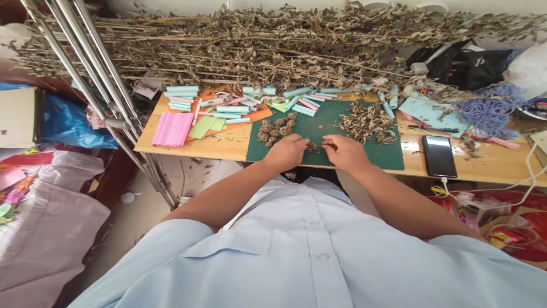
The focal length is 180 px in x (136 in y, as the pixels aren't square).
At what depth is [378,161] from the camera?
521mm

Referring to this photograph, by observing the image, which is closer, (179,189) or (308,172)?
(308,172)

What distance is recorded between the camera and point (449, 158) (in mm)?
514

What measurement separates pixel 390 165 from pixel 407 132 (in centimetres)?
15.6

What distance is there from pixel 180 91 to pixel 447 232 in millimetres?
809

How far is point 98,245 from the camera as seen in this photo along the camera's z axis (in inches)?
42.35

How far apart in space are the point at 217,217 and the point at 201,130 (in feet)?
1.126

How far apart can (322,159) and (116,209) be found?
4.497 feet

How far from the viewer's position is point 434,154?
1.680 ft

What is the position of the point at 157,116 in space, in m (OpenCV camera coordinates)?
(-0.369, -0.159, 0.584)

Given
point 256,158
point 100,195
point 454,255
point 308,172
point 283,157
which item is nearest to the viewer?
point 454,255

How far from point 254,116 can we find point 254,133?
0.069m

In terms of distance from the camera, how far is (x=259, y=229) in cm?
24.9

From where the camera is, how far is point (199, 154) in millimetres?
530

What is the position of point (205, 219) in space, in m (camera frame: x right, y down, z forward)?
(-0.131, 0.169, 0.351)

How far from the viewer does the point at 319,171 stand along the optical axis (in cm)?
65.7

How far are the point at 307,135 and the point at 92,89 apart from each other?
0.754m

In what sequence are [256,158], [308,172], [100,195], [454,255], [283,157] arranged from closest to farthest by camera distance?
[454,255] → [283,157] → [256,158] → [308,172] → [100,195]

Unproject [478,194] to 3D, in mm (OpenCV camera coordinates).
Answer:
(954, 250, 838)

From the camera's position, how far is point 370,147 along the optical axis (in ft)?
1.757

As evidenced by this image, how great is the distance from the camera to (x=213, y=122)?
0.570 m

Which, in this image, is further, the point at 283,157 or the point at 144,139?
the point at 144,139

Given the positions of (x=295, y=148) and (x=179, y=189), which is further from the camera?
(x=179, y=189)
